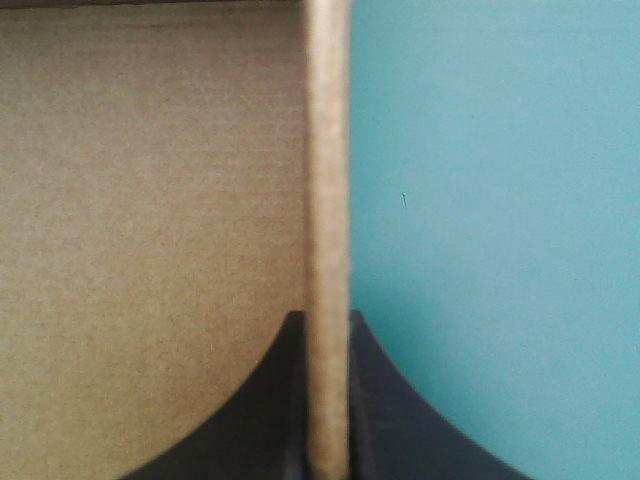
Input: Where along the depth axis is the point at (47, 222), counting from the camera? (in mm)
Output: 159 millimeters from the camera.
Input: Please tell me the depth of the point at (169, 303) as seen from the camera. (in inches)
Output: I'd say 6.2 inches.
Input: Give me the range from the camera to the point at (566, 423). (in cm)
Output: It's roughly 32.1 centimeters from the lens.
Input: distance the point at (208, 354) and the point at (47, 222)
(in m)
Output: Approximately 0.066 meters.
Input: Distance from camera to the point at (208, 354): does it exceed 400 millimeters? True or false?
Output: false
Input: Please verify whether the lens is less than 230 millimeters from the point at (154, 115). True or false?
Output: true
